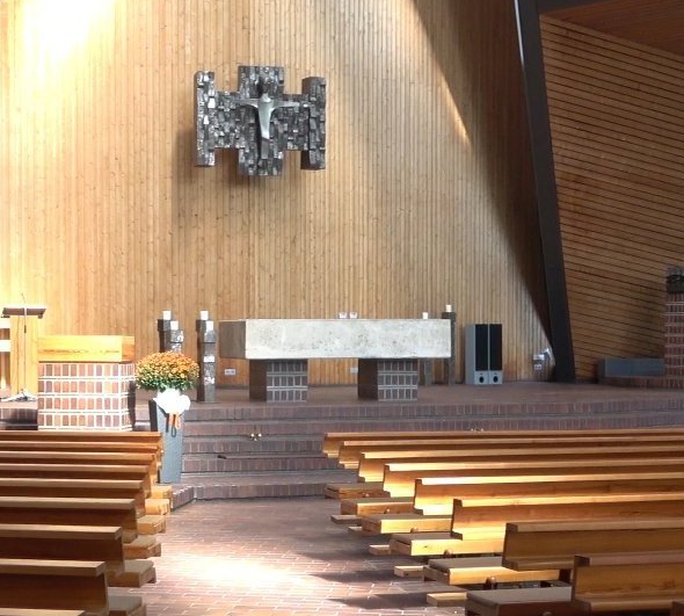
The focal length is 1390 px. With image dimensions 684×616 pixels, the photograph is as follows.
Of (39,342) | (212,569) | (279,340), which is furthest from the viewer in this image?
(279,340)

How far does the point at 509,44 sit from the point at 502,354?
3300 mm

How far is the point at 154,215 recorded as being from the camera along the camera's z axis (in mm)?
13792

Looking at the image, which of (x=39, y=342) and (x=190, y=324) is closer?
(x=39, y=342)

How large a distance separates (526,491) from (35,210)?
935 centimetres

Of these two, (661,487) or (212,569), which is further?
(212,569)

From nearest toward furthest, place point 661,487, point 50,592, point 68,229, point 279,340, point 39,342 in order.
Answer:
point 50,592 → point 661,487 → point 39,342 → point 279,340 → point 68,229

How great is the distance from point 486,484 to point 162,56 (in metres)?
9.70

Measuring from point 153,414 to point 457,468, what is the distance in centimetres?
425

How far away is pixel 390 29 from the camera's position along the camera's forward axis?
48.2 ft

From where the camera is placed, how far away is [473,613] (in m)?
4.54

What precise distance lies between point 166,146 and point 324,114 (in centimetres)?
162

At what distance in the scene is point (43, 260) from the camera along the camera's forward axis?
1352 cm

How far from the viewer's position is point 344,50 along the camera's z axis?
1450cm

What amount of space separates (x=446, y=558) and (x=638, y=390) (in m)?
8.36

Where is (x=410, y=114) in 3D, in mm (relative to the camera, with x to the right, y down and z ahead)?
(708, -2014, 14730)

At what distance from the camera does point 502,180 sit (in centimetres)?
1505

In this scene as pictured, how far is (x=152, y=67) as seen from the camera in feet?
45.5

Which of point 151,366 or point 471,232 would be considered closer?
point 151,366

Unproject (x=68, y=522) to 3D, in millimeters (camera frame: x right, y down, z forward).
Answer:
(-789, 621, 3951)

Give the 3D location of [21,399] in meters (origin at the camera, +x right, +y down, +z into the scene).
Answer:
(-2.65, 0.75, 11.31)

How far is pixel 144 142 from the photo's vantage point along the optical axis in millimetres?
13797

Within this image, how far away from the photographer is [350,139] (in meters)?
14.5
